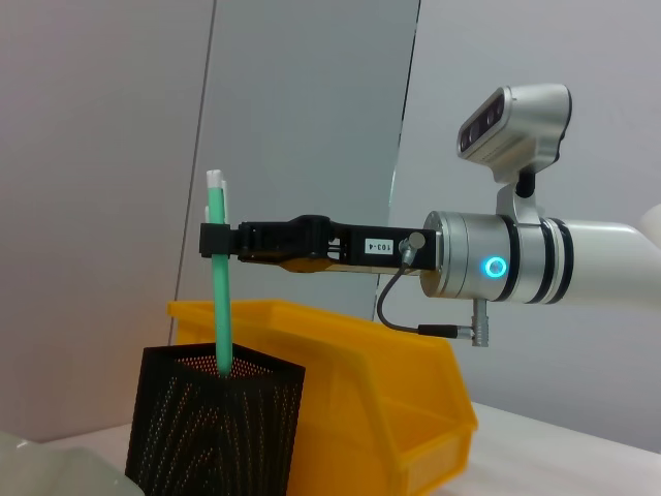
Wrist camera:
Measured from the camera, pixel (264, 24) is 65 centimeters away.
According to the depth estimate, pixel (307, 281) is 78 centimeters from the camera.
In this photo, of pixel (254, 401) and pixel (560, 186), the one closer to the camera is pixel (254, 401).
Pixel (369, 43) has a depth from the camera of 82 centimeters.
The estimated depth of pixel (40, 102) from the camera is 46 centimeters.
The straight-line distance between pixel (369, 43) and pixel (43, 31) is 47 centimeters.
